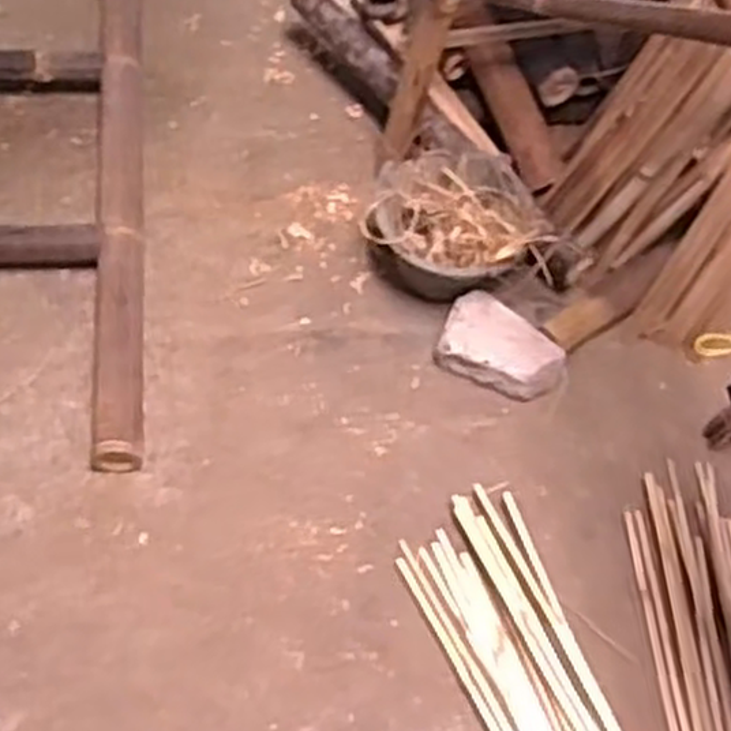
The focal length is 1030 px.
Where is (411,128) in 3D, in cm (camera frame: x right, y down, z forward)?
(7.7, -40.1, 175.1)

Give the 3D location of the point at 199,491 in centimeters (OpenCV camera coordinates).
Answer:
(-25.9, 19.7, 160.7)

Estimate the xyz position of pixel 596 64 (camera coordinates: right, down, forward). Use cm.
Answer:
(41.8, -54.5, 189.2)

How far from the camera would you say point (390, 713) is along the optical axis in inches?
58.17

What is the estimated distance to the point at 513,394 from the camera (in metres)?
1.703

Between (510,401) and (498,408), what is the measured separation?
0.023 metres

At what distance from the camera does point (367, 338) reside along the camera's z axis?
175.8 centimetres

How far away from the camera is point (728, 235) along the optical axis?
64.19 inches

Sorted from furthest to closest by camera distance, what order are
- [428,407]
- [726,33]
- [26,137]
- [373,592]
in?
1. [26,137]
2. [428,407]
3. [373,592]
4. [726,33]

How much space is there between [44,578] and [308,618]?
15.64 inches

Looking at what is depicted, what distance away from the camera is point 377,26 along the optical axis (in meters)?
1.864

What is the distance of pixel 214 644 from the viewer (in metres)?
1.512

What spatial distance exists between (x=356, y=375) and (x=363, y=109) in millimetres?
553

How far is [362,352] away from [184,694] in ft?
2.018

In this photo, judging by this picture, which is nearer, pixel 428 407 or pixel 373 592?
pixel 373 592

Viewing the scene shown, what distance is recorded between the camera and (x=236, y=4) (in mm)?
2064

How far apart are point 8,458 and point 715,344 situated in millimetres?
1074

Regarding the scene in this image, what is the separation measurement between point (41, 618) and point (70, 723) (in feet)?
0.504

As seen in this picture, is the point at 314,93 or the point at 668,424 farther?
the point at 314,93

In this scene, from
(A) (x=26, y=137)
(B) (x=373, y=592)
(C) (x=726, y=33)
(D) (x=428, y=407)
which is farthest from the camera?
(A) (x=26, y=137)

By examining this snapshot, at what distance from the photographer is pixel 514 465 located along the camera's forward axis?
5.440 feet

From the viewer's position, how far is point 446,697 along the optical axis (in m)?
1.495
